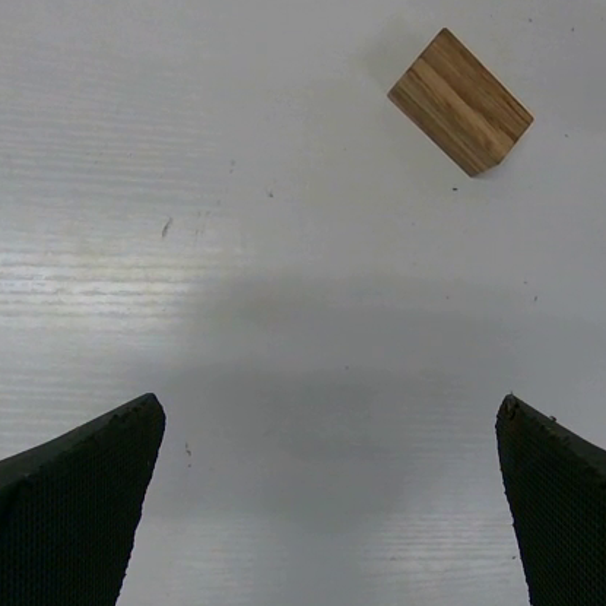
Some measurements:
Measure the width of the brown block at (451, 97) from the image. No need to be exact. That'd be about 4 cm.
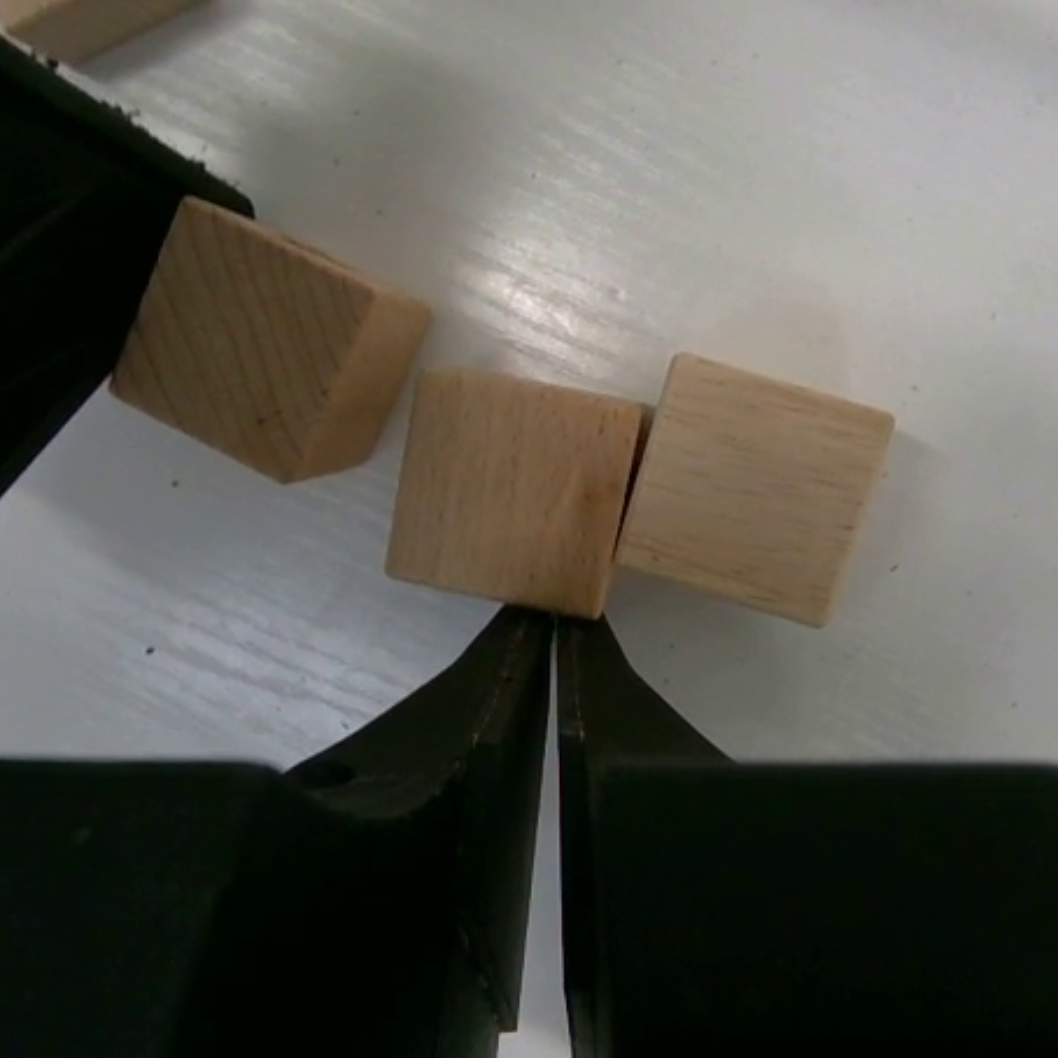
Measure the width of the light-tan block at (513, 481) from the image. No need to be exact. That'd be about 3 cm.
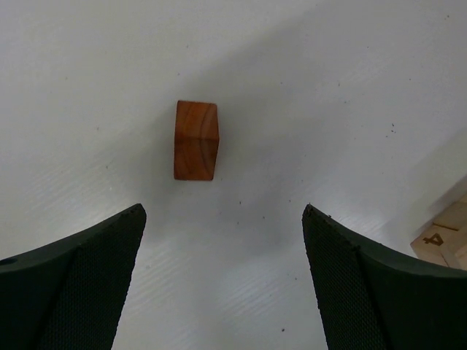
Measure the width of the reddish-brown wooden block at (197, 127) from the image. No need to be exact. That'd be about 3 cm.
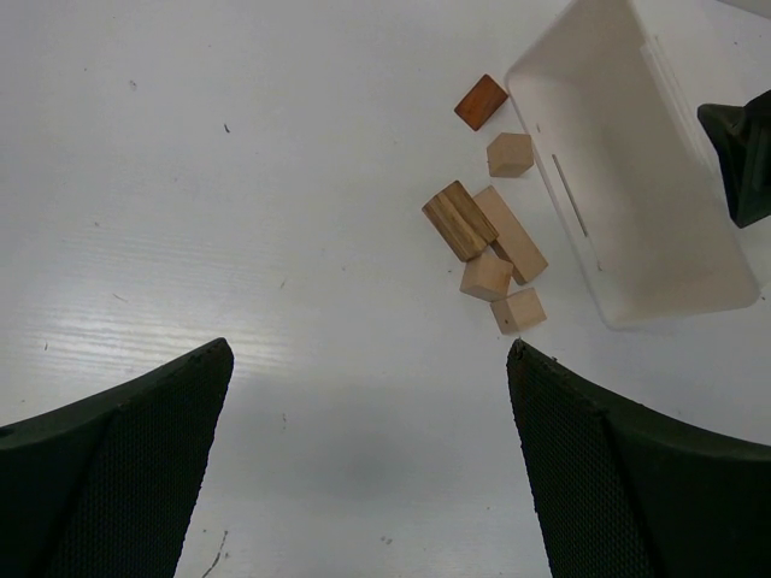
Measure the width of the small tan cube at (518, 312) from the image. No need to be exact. That'd be about 4 cm.
